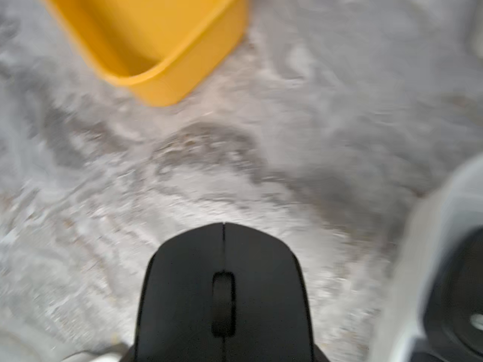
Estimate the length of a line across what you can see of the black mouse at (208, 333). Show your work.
Physical size ≈ 5.4 cm
Endpoints: (136, 334), (312, 333)
Size in the image = √((312 - 136)² + (334 - 333)²) = 176 px
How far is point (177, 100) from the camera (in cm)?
26.3
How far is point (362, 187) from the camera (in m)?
0.223
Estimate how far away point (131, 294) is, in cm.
25.2
